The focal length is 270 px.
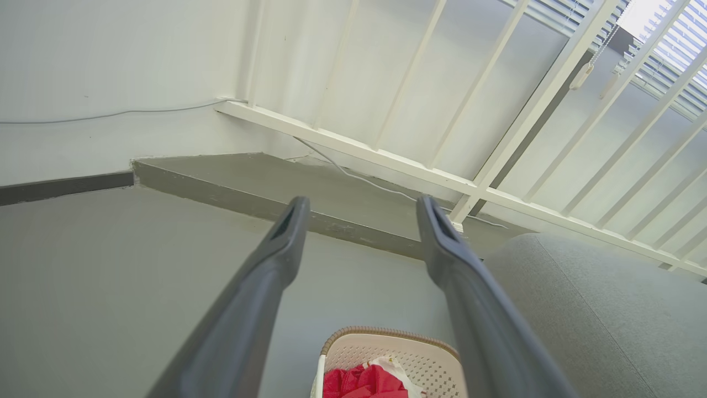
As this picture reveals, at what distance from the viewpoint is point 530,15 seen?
68.8cm

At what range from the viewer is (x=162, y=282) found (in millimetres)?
527

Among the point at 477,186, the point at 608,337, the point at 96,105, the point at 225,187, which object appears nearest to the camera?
the point at 608,337

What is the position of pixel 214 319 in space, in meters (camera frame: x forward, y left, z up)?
(0.065, 0.034, -0.032)

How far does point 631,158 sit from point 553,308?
786 millimetres

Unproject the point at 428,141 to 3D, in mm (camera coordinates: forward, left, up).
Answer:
(950, -271, 171)

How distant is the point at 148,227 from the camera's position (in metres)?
0.614

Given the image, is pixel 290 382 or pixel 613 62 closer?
pixel 290 382

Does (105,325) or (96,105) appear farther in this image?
(96,105)

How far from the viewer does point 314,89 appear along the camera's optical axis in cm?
86.7

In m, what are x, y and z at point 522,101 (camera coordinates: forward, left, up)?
(0.863, -0.556, 0.289)

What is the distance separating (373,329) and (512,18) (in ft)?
2.503

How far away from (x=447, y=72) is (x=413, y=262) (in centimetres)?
60.8

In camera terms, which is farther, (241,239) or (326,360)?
(241,239)

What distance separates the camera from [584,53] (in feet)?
2.408

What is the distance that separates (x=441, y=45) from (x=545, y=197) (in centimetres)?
66.2

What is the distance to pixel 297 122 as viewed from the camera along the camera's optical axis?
30.27 inches

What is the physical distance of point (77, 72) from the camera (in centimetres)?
48.2

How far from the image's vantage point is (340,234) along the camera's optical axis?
80.1cm

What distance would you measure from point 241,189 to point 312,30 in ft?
1.619

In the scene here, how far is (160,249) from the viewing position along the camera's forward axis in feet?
1.916

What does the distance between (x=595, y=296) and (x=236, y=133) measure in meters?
0.937

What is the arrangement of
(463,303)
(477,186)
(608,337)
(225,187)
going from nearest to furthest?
(463,303) < (608,337) < (225,187) < (477,186)
